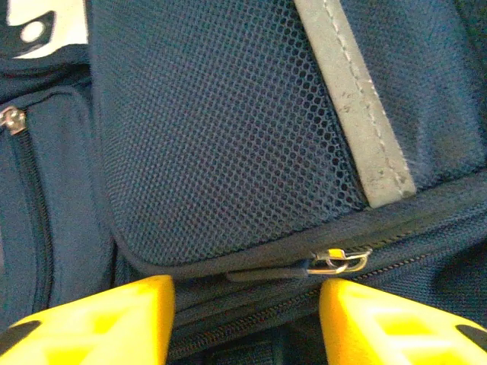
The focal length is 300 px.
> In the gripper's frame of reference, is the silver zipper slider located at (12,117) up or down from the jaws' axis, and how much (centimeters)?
up: 3.6
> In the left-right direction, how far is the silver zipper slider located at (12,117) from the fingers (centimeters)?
left: 11.8
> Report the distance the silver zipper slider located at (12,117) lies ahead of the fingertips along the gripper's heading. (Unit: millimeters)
80
